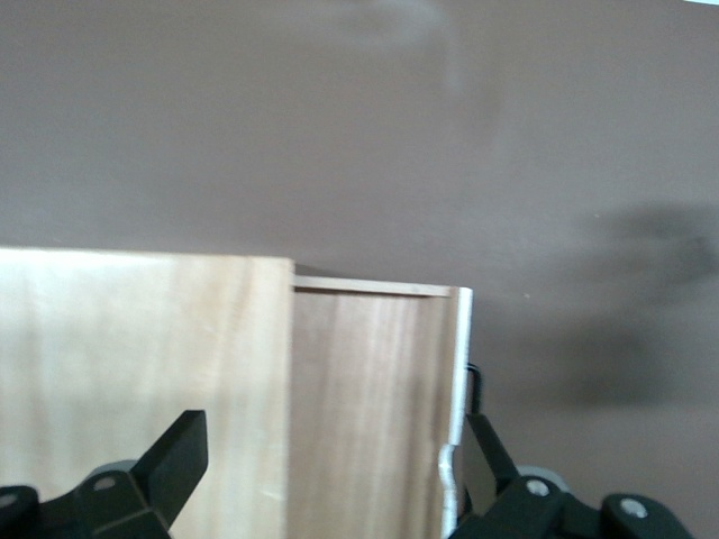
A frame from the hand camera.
Along the approach direction, how far must the gripper still advance to reach the drawer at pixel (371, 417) in m?
About 0.280 m, forward only.
Give me the side offset to the wooden box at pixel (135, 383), measured from the fingertips. In m, please.
0.161 m left, more or less.
is the gripper right of the drawer
Write 1 for yes and 0 for no.
0
If the end effector travels 0.2 m straight along where it's pointed, does it stop short of the wooden box? Write 1 for yes and 0 for no.
0
